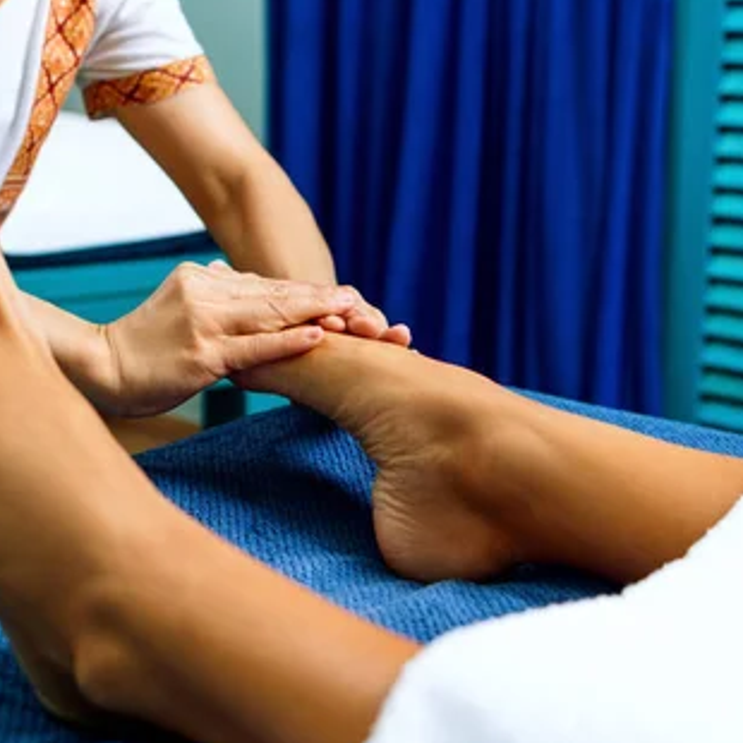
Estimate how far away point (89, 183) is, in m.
2.21
